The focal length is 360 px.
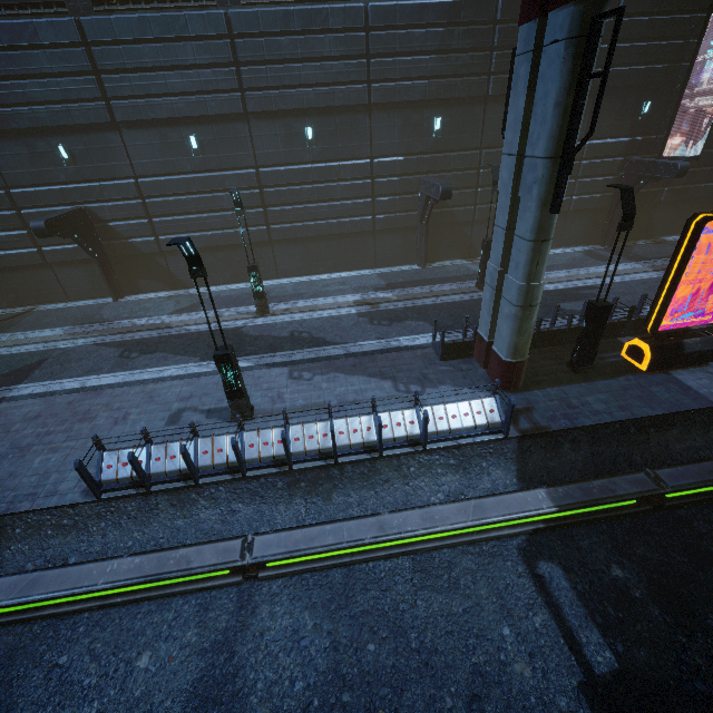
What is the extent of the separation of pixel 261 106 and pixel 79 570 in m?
19.0

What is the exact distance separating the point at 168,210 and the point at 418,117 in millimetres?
13770

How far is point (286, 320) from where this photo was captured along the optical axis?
1678cm

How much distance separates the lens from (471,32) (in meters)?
16.5

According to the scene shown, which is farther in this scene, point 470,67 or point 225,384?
point 470,67

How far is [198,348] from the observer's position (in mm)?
15094

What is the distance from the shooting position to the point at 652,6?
1692cm

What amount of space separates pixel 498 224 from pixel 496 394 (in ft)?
16.1

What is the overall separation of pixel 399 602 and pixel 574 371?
9.04 meters

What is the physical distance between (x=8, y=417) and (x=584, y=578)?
17.4 meters

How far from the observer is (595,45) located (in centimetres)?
668

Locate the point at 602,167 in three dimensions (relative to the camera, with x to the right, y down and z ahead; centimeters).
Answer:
(1417, -1089, 2056)

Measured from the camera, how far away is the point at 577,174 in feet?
68.0

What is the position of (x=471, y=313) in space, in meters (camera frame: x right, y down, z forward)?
(5.23, -1.94, 16.16)

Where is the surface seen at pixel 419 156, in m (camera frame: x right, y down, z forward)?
(3.35, -10.66, 19.00)

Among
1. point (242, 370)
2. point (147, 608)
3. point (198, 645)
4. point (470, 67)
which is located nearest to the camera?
point (198, 645)

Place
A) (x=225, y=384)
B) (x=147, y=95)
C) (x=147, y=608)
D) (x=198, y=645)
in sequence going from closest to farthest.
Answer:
1. (x=198, y=645)
2. (x=147, y=608)
3. (x=225, y=384)
4. (x=147, y=95)

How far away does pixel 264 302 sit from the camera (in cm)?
1706

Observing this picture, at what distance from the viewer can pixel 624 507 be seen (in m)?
8.83

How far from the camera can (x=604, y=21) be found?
6.77 metres

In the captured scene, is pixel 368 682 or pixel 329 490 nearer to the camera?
pixel 368 682

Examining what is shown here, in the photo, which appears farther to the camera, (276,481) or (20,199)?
(20,199)

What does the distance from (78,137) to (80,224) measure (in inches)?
154
